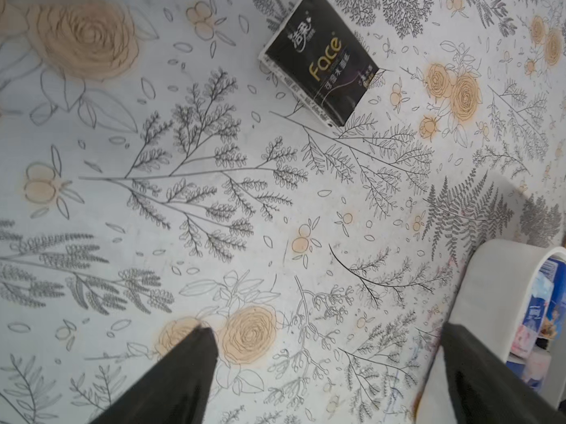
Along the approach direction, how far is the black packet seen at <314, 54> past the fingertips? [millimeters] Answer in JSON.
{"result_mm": 110}
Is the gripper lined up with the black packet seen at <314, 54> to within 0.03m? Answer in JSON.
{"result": false}
